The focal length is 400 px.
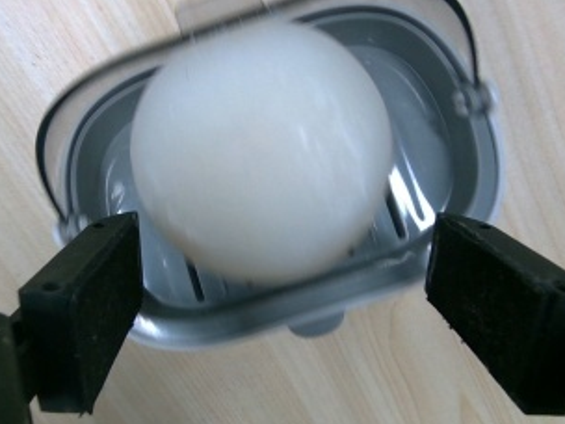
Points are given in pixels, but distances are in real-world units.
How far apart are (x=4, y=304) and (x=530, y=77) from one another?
0.779 feet

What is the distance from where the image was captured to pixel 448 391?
0.660 feet

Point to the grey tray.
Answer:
(471, 164)

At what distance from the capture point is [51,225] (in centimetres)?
16.0

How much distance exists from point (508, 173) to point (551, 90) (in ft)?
0.12

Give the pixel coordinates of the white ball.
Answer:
[262,147]

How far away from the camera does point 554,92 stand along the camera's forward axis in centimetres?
16.7

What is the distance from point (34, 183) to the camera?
0.15 m

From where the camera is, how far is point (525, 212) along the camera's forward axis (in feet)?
0.59

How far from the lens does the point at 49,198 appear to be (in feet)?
0.51

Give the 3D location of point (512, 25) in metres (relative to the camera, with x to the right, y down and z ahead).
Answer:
(0.086, -0.070, 0.158)

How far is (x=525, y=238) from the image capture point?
18.3 cm

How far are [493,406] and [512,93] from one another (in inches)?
5.85

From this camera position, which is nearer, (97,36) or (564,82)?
(97,36)

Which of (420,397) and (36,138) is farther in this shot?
(420,397)

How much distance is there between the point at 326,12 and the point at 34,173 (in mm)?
126

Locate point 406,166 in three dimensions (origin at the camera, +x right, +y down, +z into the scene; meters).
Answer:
(0.043, -0.016, 0.144)

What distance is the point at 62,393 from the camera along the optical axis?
64mm

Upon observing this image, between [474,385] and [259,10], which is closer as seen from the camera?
[259,10]
